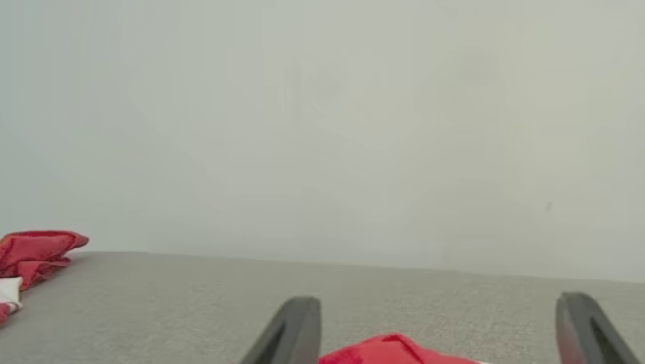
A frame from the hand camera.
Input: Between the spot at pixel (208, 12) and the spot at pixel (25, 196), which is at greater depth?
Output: The spot at pixel (25, 196).
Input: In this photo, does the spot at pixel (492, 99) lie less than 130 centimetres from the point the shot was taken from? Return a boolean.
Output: True
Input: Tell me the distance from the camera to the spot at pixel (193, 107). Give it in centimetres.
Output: 78.0 centimetres.
